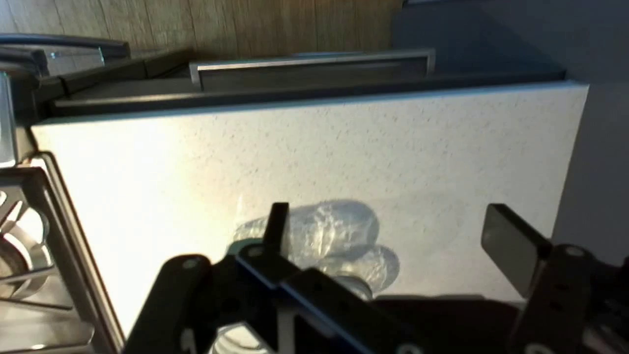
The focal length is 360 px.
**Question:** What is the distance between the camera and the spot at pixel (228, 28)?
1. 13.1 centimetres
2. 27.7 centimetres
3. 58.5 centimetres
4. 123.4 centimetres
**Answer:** 4.

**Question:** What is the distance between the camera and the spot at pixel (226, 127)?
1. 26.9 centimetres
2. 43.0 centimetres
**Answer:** 2.

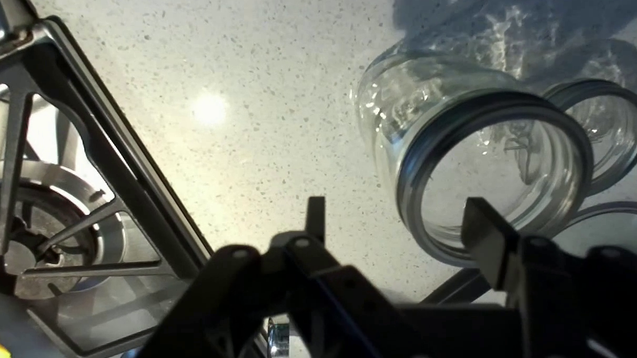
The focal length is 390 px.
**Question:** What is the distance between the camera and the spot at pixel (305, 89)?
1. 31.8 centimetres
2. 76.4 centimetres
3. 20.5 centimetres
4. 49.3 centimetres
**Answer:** 1.

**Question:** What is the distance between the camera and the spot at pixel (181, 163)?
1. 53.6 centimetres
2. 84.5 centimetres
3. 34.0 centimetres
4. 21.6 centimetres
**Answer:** 3.

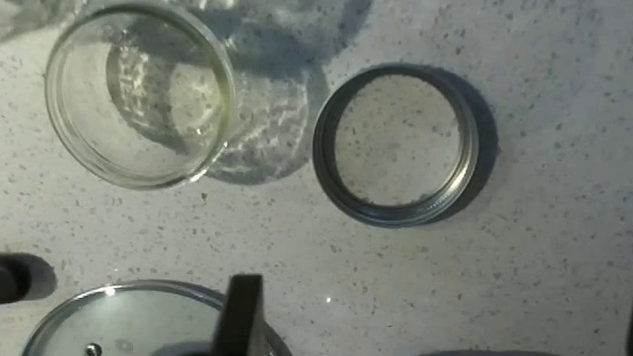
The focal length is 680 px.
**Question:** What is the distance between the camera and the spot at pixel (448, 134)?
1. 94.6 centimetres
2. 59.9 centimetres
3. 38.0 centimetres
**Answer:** 3.

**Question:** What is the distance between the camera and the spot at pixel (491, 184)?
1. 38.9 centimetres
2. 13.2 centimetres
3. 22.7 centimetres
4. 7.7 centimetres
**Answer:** 1.

